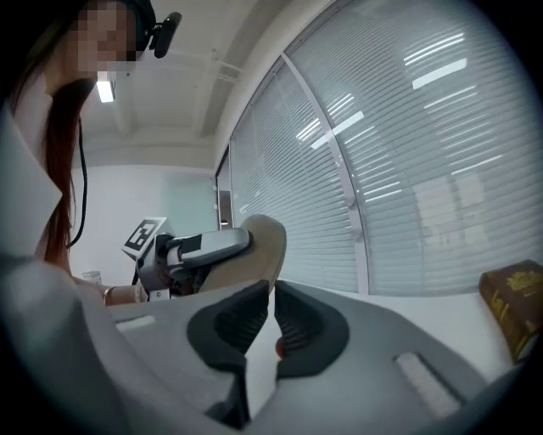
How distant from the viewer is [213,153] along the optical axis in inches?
95.94

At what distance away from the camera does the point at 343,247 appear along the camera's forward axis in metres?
0.392

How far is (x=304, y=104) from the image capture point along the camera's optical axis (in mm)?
507

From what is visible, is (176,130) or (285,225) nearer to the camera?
(285,225)

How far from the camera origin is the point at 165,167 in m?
1.752

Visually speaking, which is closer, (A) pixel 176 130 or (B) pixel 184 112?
(B) pixel 184 112

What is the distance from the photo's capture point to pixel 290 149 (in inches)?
23.73

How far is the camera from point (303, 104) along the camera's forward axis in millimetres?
511

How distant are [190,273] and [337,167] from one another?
470 mm

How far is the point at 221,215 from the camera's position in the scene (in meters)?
2.095

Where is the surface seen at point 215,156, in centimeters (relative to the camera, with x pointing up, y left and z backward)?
(110.0, 106.4, -216.0)

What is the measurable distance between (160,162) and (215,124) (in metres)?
1.392

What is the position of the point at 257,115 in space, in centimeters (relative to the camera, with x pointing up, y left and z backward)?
(83.9, 12.7, -91.5)

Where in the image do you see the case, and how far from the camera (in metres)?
(259,242), 0.160 metres

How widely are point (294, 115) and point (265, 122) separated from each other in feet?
1.102

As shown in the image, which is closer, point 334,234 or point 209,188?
point 334,234

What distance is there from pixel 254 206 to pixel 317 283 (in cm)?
64.4

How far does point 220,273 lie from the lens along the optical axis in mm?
133
